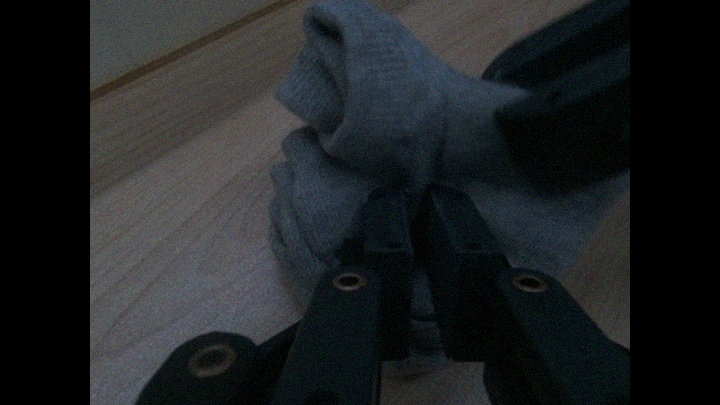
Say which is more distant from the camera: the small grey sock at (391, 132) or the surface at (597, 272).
The surface at (597, 272) is deeper.
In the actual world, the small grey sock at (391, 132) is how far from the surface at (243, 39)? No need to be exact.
It's about 13 centimetres.
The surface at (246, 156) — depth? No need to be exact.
14 centimetres, roughly.
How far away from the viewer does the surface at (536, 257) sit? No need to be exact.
That's 9 centimetres.
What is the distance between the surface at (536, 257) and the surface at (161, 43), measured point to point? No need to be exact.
About 15 centimetres.
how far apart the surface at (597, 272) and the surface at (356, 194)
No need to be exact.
roughly 8 centimetres
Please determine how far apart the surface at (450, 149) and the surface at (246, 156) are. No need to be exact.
Somewhere around 8 centimetres.
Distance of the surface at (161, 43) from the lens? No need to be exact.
Approximately 16 centimetres.
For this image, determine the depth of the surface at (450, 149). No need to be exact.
About 8 centimetres from the camera.
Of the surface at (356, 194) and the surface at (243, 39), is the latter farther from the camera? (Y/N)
Y
